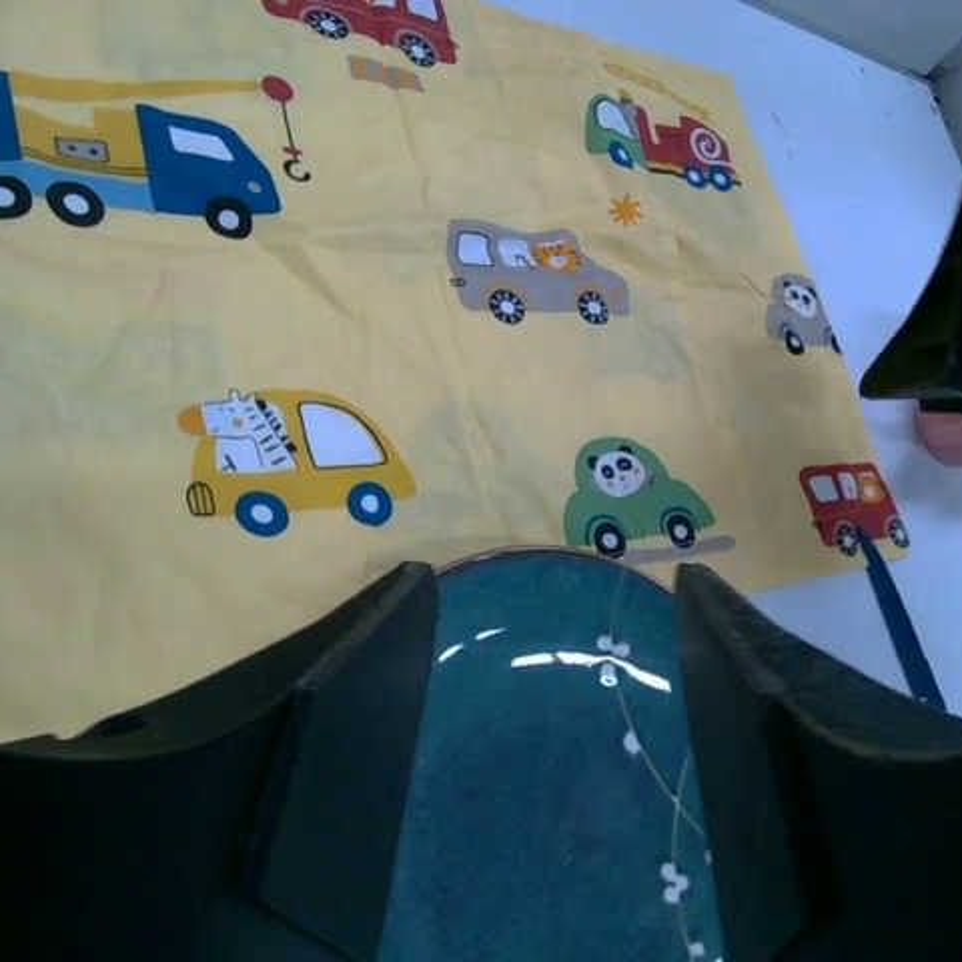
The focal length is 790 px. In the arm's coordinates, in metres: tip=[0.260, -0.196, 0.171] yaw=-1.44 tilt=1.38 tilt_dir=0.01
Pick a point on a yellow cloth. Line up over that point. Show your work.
Yellow cloth: pixel (87, 600)
Going straight down, the gripper lands at: (332, 711)
Error right in the image ≈ -0.081 m
Error up in the image ≈ 0.026 m
Image right, in the arm's axes = (cos(yaw), sin(yaw)) = (cos(-1.44), sin(-1.44)) = (0.130, -0.991)
Image up, in the arm's axes = (-sin(yaw), cos(yaw)) = (0.991, 0.130)
Move = error right · image right + error up · image up = -0.081 · (0.130, -0.991) + 0.026 · (0.991, 0.130) = (0.015, 0.084) m
New position = tip + move = (0.260, -0.196) + (0.015, 0.084) = (0.275, -0.112) m
Length of the move = √(0.015² + 0.084²) = 0.085 m
Lined up to begin with (within 0.02 m)? 0.085 ≥ 0.02, so no
